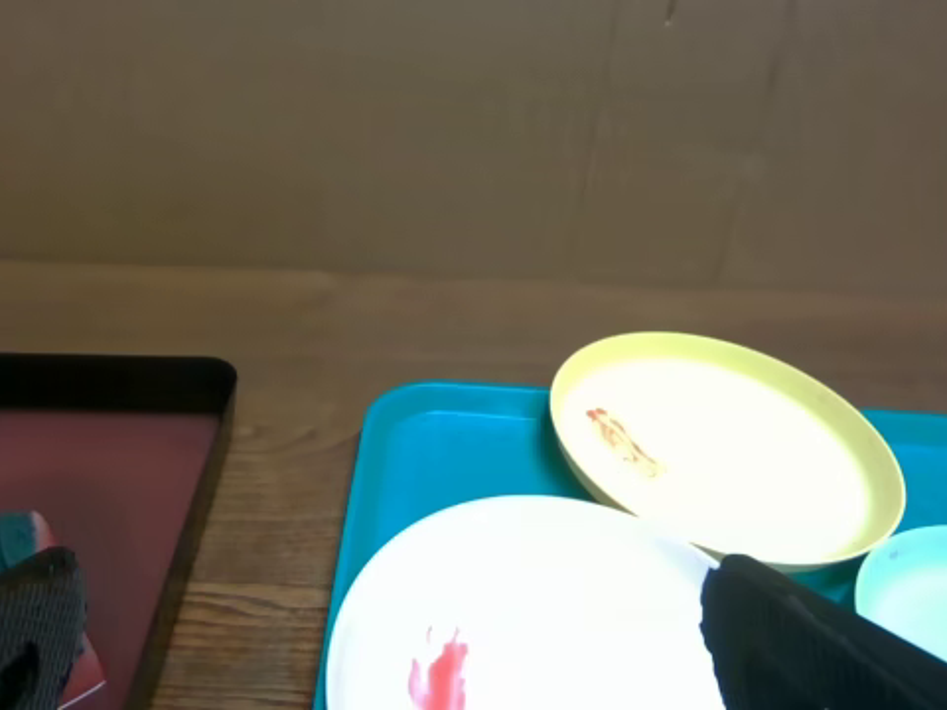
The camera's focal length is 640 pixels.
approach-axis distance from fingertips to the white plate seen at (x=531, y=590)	14.3 cm
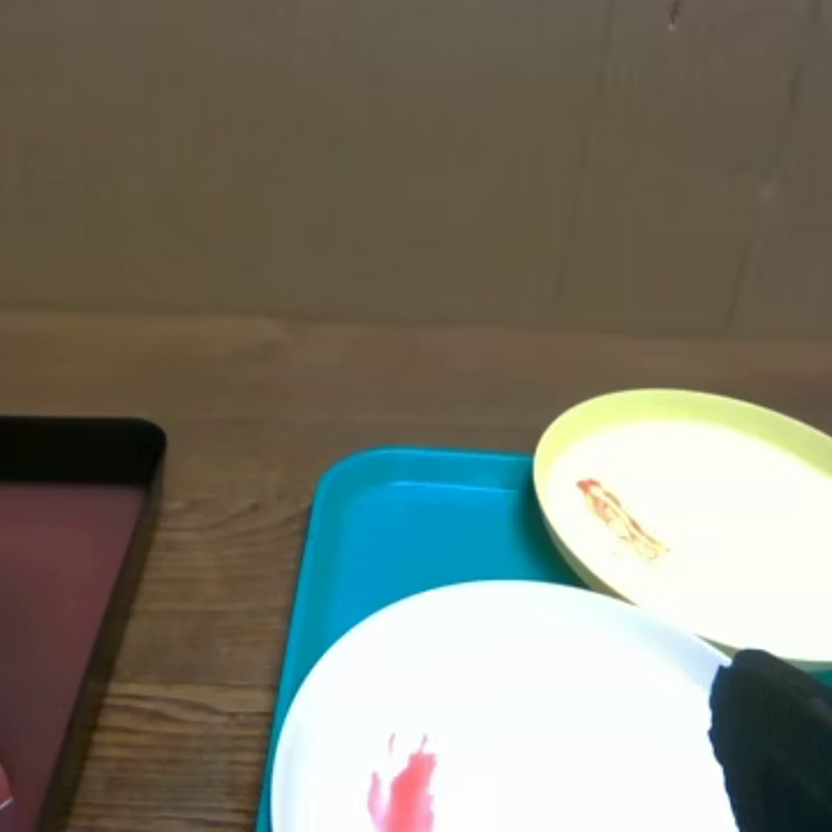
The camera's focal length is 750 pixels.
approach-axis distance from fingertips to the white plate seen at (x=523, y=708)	13.7 cm
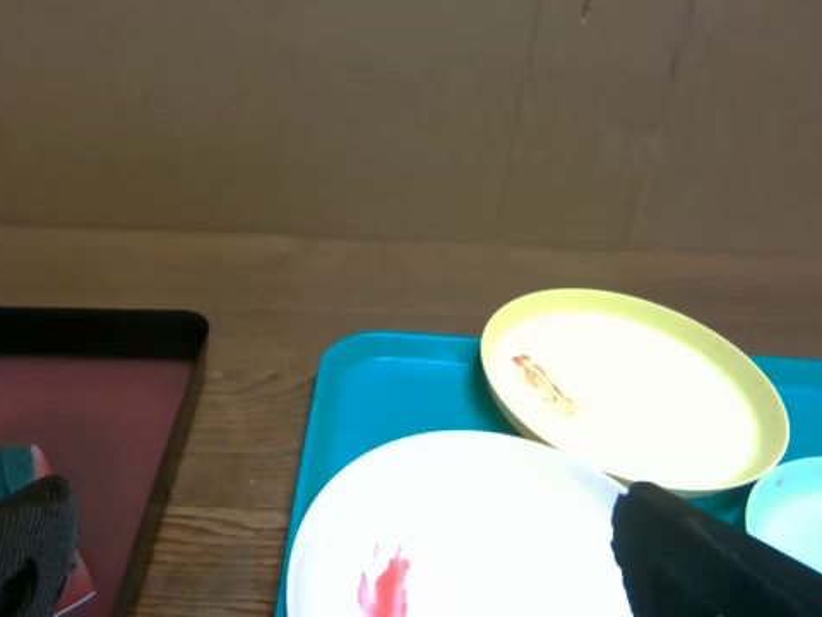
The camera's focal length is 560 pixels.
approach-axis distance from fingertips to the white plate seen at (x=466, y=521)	13.8 cm
